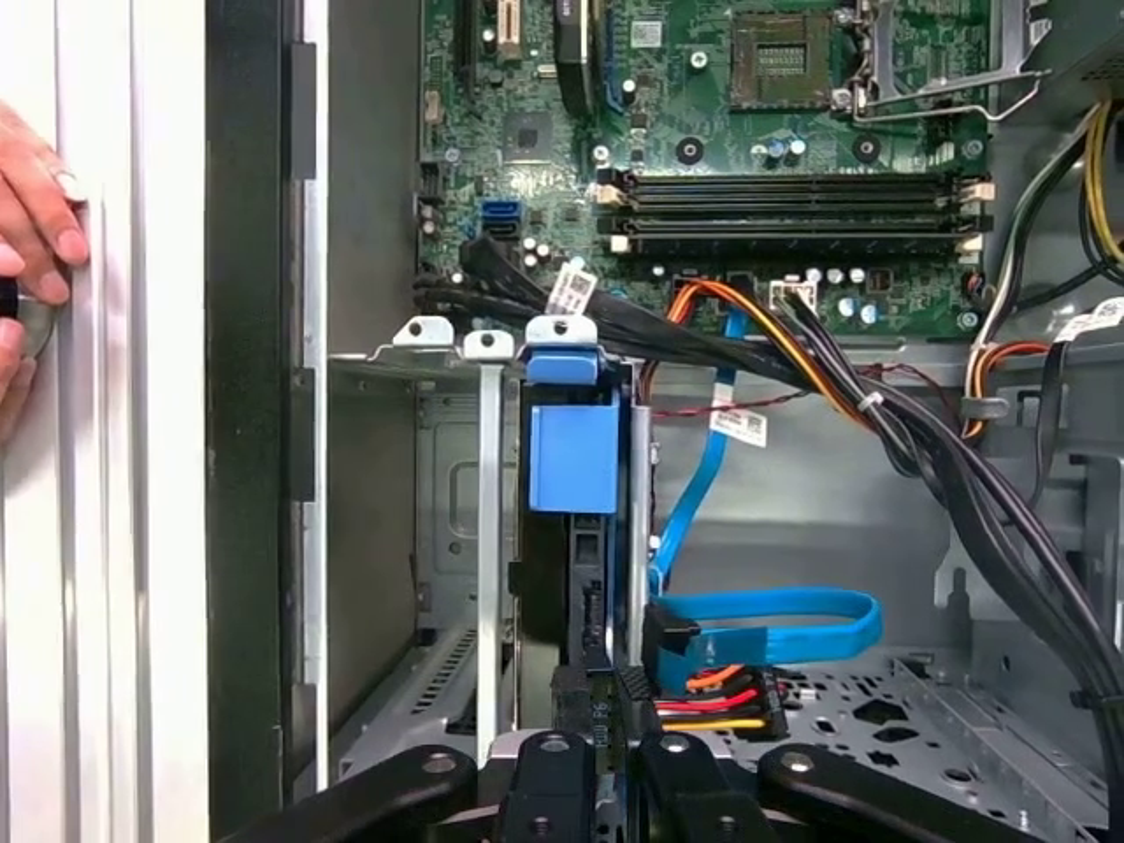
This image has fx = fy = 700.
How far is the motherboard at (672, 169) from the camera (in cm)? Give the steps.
Physical size ≈ 24.1 cm
Endpoints: (422, 169), (986, 169)
Size in the image = 986 − 422 = 564 px
Depth = focal length × physical size ÷ size in the image = 700 × 24.1 ÷ 564 = 29.9 cm
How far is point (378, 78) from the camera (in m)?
0.25
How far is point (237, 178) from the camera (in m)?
0.16
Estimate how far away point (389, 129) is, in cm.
26.4
